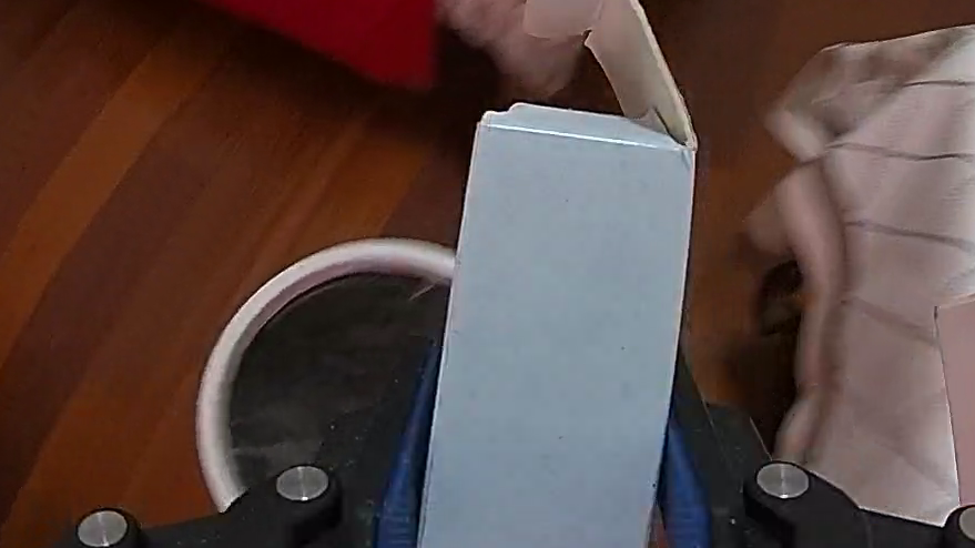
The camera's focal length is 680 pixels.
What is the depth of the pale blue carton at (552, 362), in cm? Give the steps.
Actual size ≈ 3.4 cm
Edge pixels: (442, 347), (672, 379)
Size in pixels = √((672 - 442)² + (379 - 347)²) = 232 px
Depth = focal length × actual size / size in pixels = 680 × 3.4 / 232 = 10.0 cm
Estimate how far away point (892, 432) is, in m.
0.31
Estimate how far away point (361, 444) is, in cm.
8.7
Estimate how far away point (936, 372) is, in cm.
30.2
